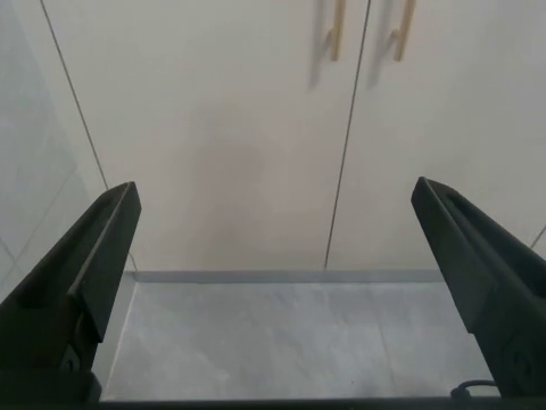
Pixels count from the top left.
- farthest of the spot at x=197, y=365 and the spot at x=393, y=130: The spot at x=197, y=365
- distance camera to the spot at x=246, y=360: 0.742 m
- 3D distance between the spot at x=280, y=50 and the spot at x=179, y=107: 0.158 m
